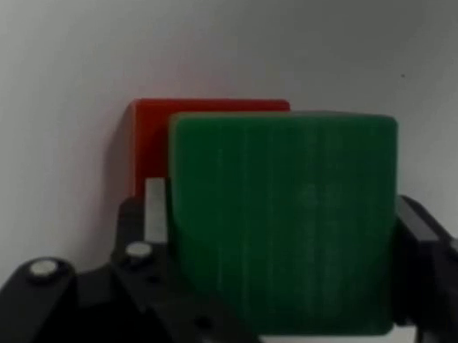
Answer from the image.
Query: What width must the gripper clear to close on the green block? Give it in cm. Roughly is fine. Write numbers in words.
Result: five centimetres
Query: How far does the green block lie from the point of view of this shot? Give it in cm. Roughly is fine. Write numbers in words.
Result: fourteen centimetres
